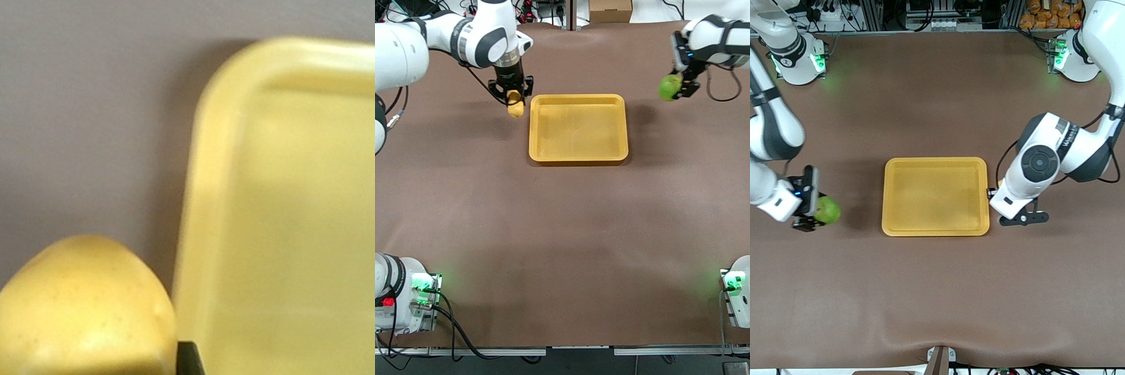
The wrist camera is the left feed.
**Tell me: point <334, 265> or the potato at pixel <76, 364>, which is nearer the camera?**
potato at pixel <76, 364>

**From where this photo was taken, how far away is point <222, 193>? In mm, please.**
245

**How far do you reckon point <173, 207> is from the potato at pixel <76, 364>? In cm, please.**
14

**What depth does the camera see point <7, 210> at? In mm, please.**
241

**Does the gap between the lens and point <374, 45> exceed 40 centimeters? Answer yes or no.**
no

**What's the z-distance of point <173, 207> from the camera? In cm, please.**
25

